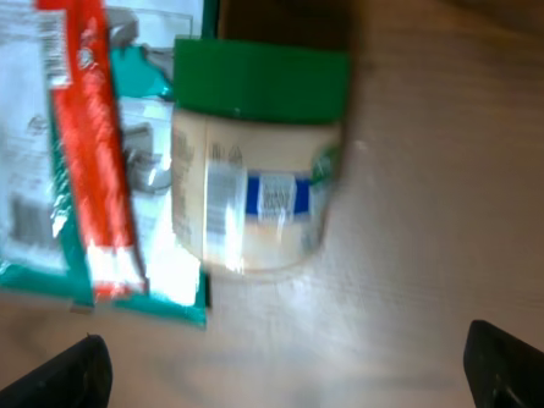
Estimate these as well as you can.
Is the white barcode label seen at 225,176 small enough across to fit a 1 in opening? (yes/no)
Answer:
Yes.
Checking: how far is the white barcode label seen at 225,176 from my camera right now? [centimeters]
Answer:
13.5
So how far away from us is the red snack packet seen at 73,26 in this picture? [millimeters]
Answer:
176
